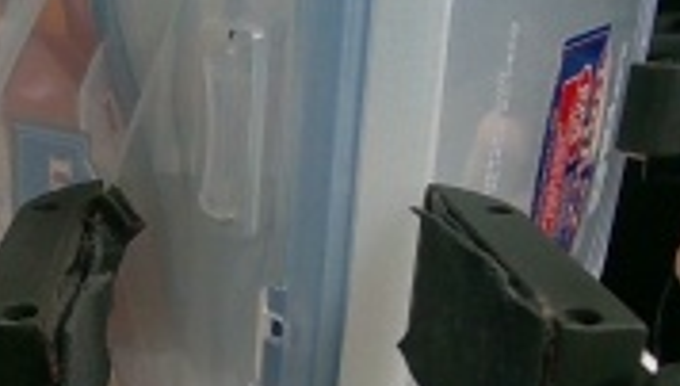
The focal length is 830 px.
Okay, pixel (395,120) versus pixel (639,105): which one's closer to the camera?
pixel (395,120)
What's the range from the camera to pixel (116,59)? No need to be exact. Say it as you would aloud.
eleven centimetres
Camera distance of pixel (51,82)? No need to be exact. Say it as you would aloud.
twelve centimetres
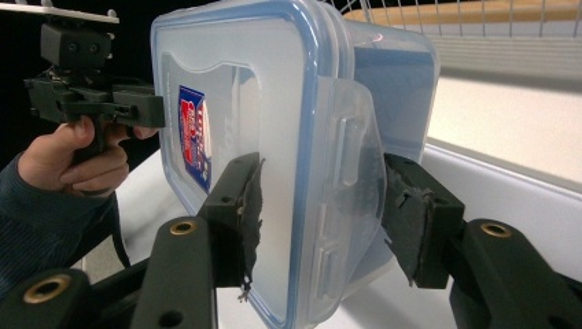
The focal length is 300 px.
Okay, pixel (109,296) versus pixel (357,36): which one's closer to the camera?
pixel (109,296)
What's the range from the camera to pixel (153,113)? No need to be exact. Say it as you would aloud.
twenty-one centimetres
Camera distance of pixel (62,69)? No need to be exact. Say it as you would aloud.
twenty-four centimetres
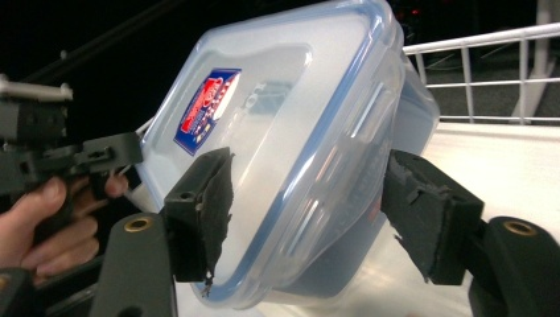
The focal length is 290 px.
Okay, pixel (81,186) versus pixel (312,251): which one's closer to the camera?
pixel (312,251)
What's the range from the camera to pixel (415,246)? No need to be exact. Say it as you would aloud.
eight centimetres
Camera distance of pixel (394,172)? No need to be exact. Say it as you would aloud.
nine centimetres
